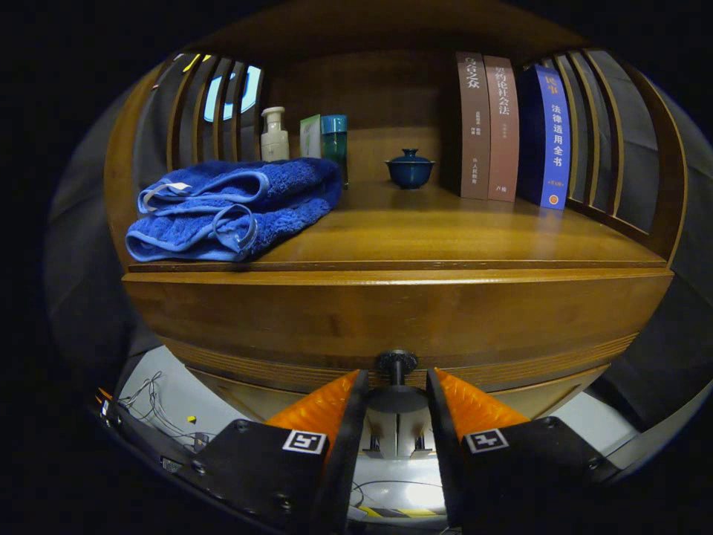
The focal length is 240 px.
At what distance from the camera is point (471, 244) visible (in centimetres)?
13.8

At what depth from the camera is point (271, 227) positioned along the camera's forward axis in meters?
0.149

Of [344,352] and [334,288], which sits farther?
[344,352]

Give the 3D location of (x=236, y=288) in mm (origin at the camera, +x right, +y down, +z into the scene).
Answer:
(-69, 13, 126)

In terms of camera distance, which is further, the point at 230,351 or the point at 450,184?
the point at 450,184

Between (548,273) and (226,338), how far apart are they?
0.701ft

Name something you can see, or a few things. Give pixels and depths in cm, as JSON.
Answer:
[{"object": "folded blue towel", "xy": [233, 207], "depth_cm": 12.5}, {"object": "countertop", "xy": [437, 235], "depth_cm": 15.7}, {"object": "small lidded bowl", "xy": [409, 168], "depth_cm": 30.3}, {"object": "pump bottle", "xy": [274, 135], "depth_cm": 30.9}, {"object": "teal container", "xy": [335, 141], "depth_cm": 30.8}, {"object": "drawer knob", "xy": [396, 364], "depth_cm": 12.4}]

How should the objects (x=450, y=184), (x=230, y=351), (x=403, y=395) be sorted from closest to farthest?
1. (x=403, y=395)
2. (x=230, y=351)
3. (x=450, y=184)

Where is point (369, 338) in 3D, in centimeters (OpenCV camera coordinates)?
(0.6, 4.5, 13.0)

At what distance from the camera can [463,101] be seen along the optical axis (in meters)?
0.206

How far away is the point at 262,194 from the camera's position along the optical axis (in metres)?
0.147

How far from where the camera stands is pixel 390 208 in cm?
23.2

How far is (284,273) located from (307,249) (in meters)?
0.028

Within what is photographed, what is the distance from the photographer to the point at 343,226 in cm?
19.0

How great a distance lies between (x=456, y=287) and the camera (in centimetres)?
10.7

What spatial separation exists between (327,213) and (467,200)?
163mm

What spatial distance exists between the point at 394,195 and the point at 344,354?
0.753 ft

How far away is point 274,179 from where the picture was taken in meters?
0.150
